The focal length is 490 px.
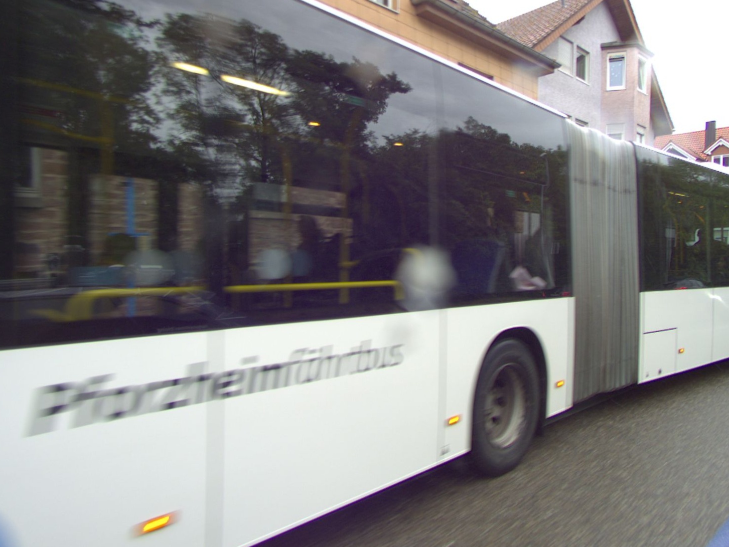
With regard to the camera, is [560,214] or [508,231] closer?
[508,231]

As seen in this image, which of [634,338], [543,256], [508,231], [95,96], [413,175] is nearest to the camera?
[95,96]

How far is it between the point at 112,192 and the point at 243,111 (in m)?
1.84

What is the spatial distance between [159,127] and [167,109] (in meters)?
1.30

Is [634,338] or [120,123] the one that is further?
[634,338]

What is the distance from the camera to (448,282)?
3.16 meters

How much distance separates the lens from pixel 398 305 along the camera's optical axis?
11.7 feet

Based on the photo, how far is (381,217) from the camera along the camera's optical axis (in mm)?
6075

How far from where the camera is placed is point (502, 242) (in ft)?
11.8

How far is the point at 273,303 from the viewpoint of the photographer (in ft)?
15.1

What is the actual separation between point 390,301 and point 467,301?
0.78 meters

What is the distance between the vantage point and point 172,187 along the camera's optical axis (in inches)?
169

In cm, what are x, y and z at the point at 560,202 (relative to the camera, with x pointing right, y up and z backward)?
(169, 59, -427)

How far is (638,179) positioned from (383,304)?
317 centimetres

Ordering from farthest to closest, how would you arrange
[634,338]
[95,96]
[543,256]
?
[634,338]
[543,256]
[95,96]

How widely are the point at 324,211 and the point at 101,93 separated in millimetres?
3082

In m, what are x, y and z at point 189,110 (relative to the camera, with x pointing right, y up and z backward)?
(-0.99, 0.88, -2.76)

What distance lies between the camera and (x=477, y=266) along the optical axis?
12.2 feet

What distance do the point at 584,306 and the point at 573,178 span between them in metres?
1.10

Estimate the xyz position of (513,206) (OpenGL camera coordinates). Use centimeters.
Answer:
(115, 50, -382)

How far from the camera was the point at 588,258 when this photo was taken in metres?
4.46

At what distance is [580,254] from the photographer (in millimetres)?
4388

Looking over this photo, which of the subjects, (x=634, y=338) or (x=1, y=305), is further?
(x=634, y=338)
